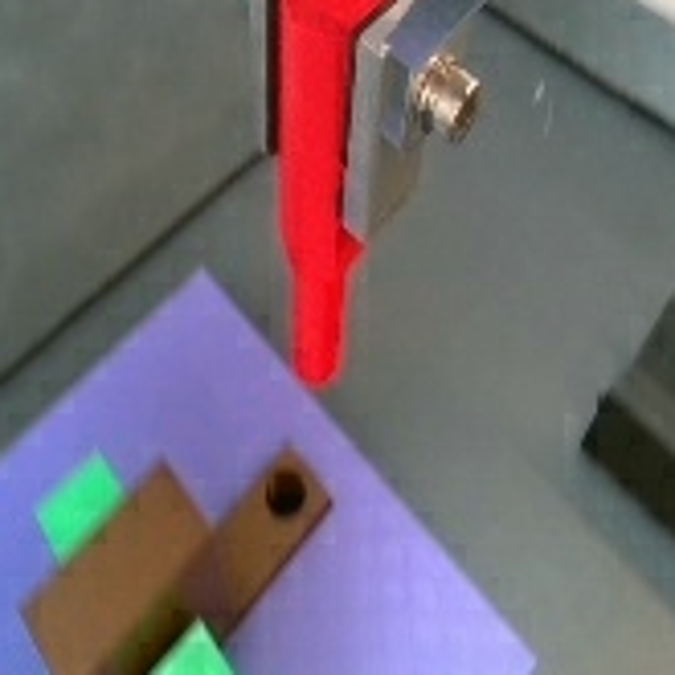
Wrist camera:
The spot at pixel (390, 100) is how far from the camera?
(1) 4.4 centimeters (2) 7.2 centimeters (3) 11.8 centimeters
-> (3)
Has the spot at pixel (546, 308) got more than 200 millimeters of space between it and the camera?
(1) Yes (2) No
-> (1)
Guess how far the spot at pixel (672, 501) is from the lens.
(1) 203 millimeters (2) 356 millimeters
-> (2)
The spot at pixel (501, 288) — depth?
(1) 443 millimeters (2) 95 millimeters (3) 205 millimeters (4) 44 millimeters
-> (1)
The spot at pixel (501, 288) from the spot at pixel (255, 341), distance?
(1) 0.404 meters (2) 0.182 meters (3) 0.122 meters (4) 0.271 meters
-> (2)
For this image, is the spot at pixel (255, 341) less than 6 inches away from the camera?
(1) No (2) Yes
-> (1)
